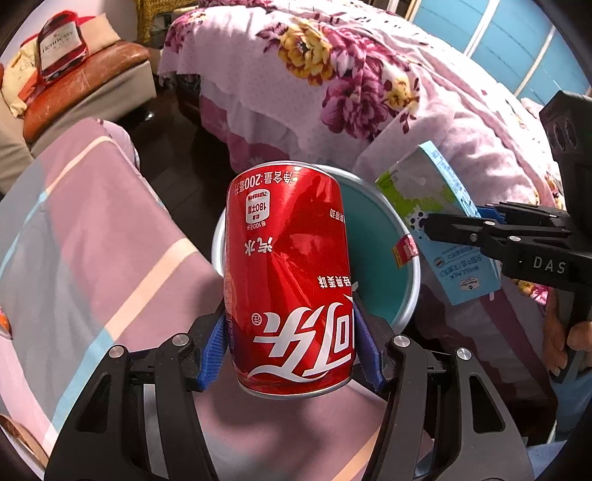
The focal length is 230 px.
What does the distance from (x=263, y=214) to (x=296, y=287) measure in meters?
0.03

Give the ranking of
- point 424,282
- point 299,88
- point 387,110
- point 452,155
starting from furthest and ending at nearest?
point 424,282, point 299,88, point 387,110, point 452,155

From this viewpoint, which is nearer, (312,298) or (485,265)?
(312,298)

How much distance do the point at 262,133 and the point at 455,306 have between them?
0.54 meters

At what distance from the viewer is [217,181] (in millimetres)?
808

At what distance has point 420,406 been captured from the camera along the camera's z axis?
41 millimetres

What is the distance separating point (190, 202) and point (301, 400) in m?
0.77

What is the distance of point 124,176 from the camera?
173mm

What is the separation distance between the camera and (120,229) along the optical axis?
0.15 meters

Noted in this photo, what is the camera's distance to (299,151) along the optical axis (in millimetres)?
385

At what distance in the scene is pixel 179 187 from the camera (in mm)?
778

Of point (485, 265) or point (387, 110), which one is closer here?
point (485, 265)

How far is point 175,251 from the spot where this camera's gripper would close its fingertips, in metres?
0.09

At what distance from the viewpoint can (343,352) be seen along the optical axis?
74 millimetres

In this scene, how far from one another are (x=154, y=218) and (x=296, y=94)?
0.941 ft

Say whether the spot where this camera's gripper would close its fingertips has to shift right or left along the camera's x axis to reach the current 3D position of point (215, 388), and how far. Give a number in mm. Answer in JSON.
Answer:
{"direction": "left", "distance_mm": 48}

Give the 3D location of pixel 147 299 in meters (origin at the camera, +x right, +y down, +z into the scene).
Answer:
(-0.101, 0.041, 0.135)

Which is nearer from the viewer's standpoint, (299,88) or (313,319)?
(313,319)

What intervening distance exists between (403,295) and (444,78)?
31.9cm

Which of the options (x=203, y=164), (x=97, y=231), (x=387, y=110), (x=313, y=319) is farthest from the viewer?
(x=203, y=164)

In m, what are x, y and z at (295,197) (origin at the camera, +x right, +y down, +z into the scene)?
(0.002, -0.016, 0.080)

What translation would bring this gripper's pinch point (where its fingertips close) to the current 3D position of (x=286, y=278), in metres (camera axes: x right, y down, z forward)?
(-0.001, -0.023, -0.058)

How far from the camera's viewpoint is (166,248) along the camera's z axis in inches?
6.02

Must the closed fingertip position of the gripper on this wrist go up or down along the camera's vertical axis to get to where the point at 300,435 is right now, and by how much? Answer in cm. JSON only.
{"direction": "down", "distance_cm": 9.7}

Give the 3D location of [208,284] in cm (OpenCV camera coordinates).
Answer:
(-5.6, 3.0, 14.8)

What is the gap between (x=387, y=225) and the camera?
0.28 metres

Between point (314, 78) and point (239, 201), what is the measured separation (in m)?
0.30
